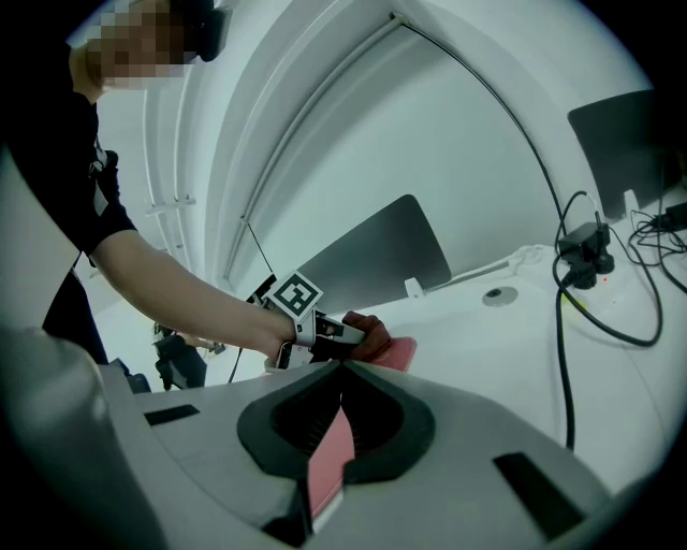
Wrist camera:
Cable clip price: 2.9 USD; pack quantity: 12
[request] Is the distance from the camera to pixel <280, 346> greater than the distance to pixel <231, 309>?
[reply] yes
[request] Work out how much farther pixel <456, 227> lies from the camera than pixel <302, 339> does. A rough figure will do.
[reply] 29 cm
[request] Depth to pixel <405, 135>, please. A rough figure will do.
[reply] 48 cm
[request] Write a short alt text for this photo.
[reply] A fisheye view from a gripper shows a person in dark clothes reaching over a white table with a device on their wrist.
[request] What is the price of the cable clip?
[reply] 2.9 USD
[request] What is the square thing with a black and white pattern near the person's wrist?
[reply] It is a printed fiducial marker, like those used for tracking.
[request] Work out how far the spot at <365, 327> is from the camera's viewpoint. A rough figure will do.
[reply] 30 cm
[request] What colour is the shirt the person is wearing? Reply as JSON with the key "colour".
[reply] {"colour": "black"}
